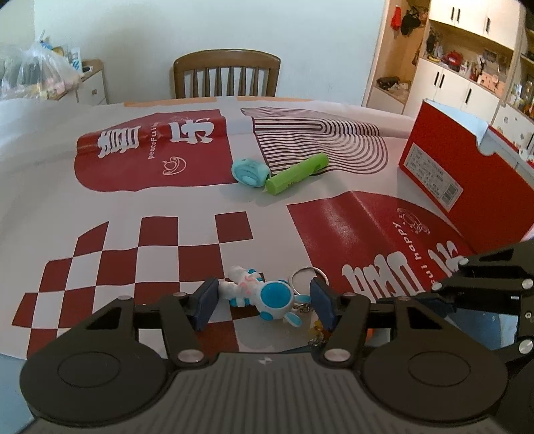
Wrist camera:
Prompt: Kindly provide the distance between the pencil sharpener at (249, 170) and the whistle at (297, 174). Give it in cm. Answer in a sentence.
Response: It's about 5.0 cm.

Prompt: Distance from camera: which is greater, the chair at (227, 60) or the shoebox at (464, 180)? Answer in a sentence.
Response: It's the chair.

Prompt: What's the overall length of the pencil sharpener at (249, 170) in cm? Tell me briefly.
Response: Approximately 3.8 cm.

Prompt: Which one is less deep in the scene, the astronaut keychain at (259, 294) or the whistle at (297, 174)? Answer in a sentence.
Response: I'd say the astronaut keychain.

